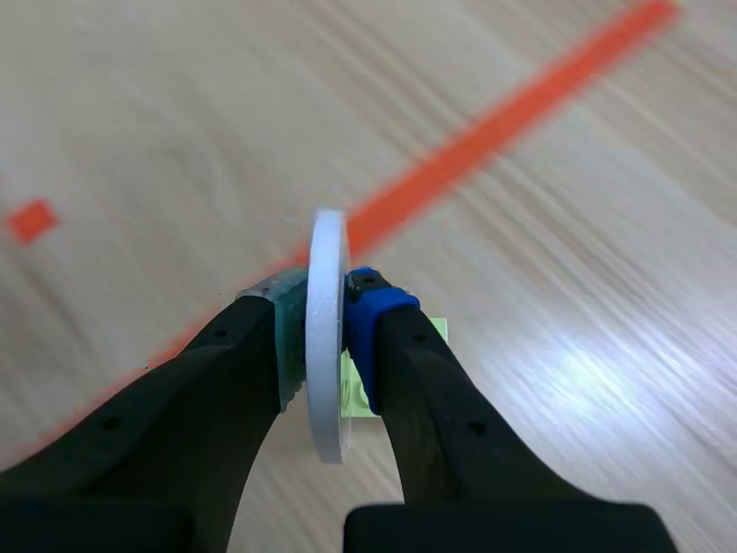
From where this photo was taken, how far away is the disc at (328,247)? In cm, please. 10.7 centimetres
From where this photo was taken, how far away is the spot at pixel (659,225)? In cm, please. 20.9 centimetres
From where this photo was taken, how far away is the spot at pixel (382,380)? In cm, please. 10.2 centimetres
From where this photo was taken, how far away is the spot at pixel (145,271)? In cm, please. 20.3 centimetres
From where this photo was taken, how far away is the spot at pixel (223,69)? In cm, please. 24.2 centimetres
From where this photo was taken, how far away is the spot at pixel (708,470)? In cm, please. 17.4 centimetres
